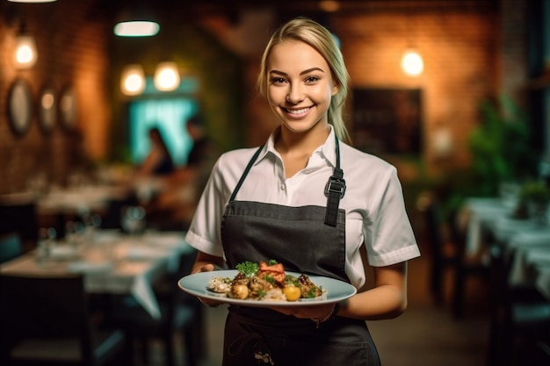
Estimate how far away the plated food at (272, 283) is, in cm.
146.8
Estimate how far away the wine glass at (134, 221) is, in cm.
476.2
